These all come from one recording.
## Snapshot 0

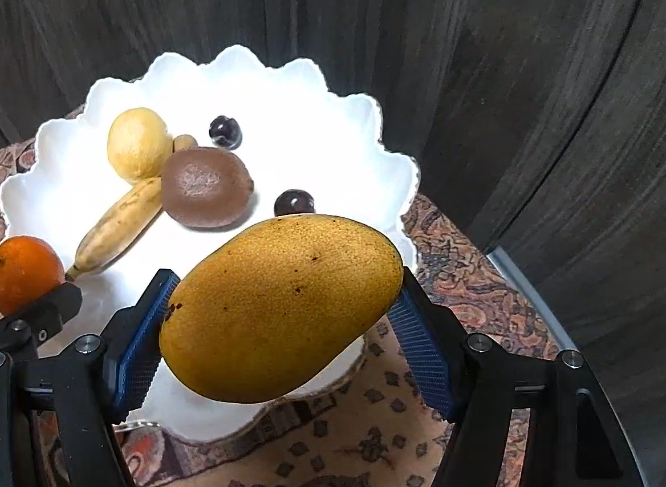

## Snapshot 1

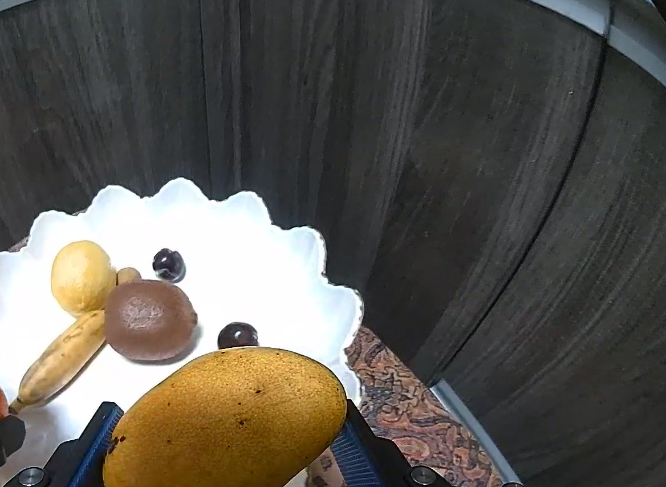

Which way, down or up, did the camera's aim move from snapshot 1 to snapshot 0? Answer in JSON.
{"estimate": "down"}
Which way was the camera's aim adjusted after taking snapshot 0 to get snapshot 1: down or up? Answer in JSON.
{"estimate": "up"}
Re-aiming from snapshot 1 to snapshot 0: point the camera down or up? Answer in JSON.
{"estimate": "down"}
